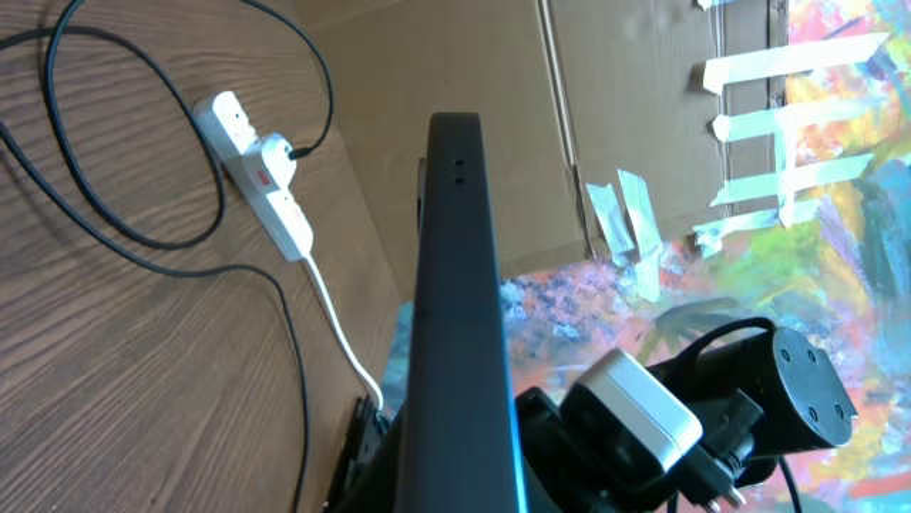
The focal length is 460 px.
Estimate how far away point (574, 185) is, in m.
0.973
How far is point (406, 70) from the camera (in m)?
0.881
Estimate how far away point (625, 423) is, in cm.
16.2
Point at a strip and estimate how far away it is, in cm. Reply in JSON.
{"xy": [846, 50], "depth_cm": 86.4}
